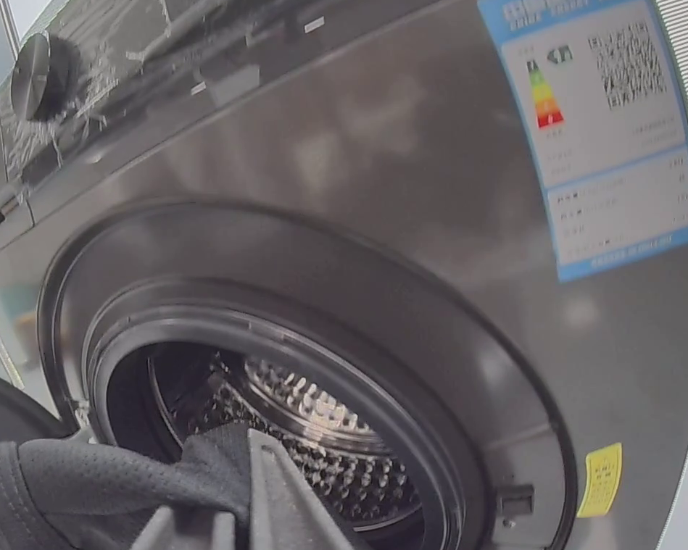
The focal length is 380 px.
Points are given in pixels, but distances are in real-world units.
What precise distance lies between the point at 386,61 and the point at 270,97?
0.165ft

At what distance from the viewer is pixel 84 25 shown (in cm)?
15.1

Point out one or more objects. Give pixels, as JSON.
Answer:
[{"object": "cloth", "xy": [101, 492]}]

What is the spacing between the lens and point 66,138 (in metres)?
0.175

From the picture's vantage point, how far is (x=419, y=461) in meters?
0.209

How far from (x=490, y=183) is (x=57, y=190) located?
251 mm

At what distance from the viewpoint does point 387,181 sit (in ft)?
0.499

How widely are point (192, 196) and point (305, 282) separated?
72 millimetres

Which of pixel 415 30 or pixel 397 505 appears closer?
pixel 415 30

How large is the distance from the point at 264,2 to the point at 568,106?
123 millimetres

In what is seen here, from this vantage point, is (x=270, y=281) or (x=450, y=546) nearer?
(x=270, y=281)

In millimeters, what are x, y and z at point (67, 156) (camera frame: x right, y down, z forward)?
(-168, -73, 183)

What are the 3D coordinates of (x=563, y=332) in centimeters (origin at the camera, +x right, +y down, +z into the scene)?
(9.5, 2.5, 15.8)

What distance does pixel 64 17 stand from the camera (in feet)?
0.508

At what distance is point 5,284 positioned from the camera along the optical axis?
0.872ft

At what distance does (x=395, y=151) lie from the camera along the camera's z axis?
0.481 ft

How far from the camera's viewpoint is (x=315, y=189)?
16.0 centimetres
